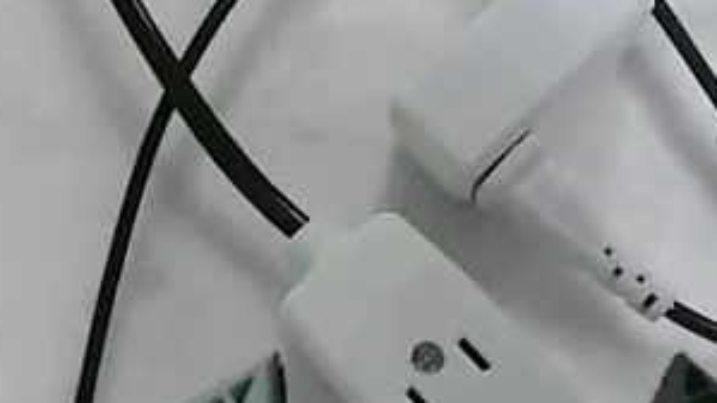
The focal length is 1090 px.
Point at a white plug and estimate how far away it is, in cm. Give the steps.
Position in the image: (574, 10)
Opposite edges: (479, 17), (557, 95)
Size in the image = √((557 − 479)² + (95 − 17)²) = 110 px
True size ≈ 1.9 cm
Distance from the camera = focal length × true size / size in the image = 1090 × 1.9 / 110 = 18.8 cm
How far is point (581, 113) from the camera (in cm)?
20.5
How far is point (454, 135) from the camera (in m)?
0.19
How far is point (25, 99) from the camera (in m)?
0.21
